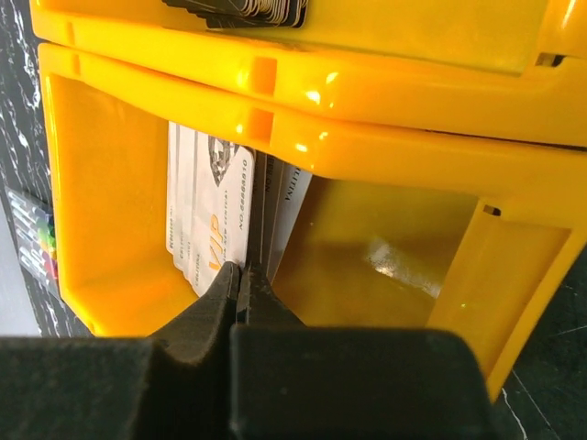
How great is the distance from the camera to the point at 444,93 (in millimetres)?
71

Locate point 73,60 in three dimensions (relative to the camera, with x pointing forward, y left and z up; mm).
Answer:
(127, 74, 54)

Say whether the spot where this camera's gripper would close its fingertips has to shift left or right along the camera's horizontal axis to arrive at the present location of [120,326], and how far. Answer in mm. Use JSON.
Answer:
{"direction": "left", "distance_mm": 57}

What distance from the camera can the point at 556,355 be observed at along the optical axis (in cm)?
12.9

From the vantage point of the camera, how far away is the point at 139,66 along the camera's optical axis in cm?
10.8

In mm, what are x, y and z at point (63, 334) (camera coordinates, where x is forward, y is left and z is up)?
(479, 292, -145)

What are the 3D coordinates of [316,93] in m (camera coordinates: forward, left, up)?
(0.071, -0.004, 0.022)

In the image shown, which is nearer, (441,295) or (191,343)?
(191,343)

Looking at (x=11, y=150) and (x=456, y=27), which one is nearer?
(x=456, y=27)

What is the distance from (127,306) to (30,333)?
541mm

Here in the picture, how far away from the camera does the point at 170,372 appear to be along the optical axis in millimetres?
41

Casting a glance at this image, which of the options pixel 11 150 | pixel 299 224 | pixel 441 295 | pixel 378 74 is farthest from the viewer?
pixel 11 150

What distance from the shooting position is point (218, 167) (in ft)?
0.488

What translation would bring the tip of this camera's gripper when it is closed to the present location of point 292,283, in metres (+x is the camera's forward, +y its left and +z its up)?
(0.043, -0.018, -0.011)

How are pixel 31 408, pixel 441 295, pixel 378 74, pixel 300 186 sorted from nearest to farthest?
pixel 31 408 → pixel 378 74 → pixel 441 295 → pixel 300 186

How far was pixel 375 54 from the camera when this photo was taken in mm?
139

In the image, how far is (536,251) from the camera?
91 mm

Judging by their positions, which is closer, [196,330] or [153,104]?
[196,330]

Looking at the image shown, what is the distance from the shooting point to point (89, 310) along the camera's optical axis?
0.175 metres

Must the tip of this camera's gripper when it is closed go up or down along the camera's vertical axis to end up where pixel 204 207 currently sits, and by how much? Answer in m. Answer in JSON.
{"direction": "up", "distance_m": 0.024}

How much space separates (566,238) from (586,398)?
0.069m

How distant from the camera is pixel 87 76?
0.124 metres

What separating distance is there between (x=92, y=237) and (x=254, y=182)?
0.318 feet

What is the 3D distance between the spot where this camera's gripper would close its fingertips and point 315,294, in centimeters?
4.9

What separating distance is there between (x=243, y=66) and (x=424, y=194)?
0.085 metres
